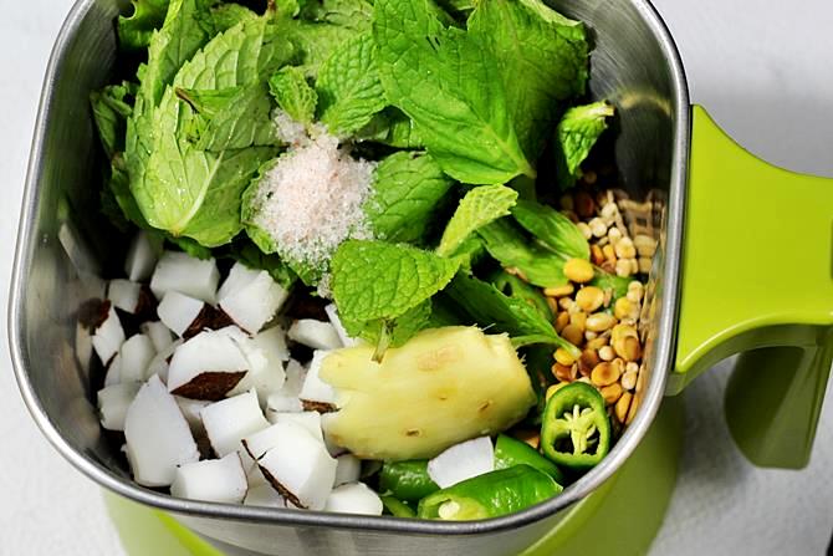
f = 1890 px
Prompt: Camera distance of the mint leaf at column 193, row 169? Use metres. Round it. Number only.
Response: 0.34

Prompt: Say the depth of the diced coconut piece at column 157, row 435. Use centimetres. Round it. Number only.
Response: 34

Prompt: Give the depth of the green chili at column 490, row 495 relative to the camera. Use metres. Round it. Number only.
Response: 0.33

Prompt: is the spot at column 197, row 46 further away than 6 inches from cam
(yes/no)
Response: yes

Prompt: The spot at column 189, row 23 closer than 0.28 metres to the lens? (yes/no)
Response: no

